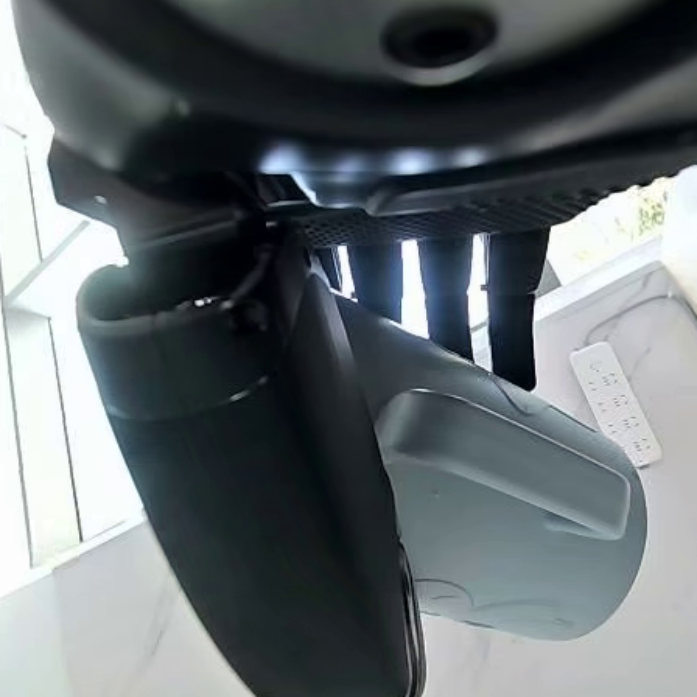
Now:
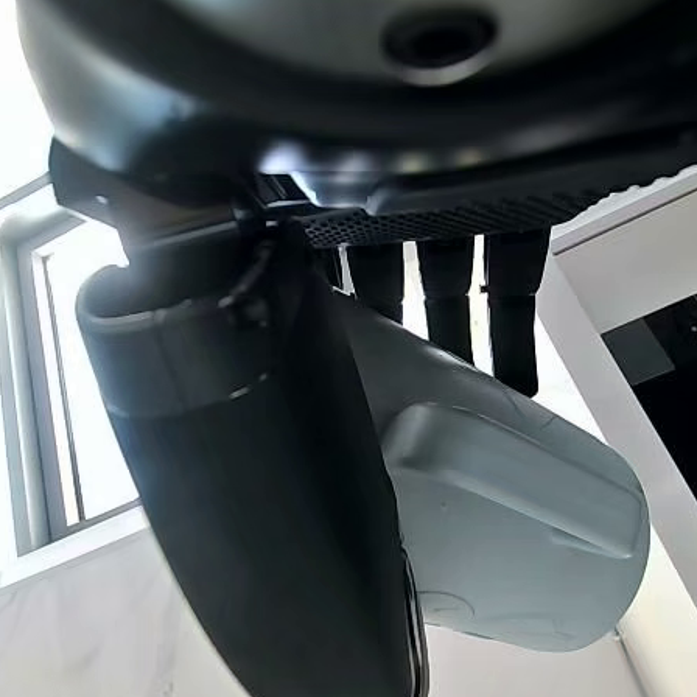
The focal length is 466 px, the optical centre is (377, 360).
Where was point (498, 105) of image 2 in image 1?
on the gripper
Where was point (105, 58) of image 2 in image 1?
on the gripper
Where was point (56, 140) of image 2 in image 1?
on the gripper
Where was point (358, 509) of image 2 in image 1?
on the gripper
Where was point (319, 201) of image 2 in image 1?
on the gripper
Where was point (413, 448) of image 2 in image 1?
moved
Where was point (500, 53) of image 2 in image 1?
on the gripper
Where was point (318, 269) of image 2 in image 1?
on the gripper
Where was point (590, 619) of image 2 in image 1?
moved
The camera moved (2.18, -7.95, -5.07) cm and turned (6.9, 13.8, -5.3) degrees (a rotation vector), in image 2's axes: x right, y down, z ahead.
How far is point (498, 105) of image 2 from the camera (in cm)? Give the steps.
Same point in image 1: it moves with the camera, so can't triangulate
Depth ≈ 4.5 cm
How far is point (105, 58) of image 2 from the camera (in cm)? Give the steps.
Same point in image 1: it moves with the camera, so can't triangulate
Depth ≈ 4.2 cm
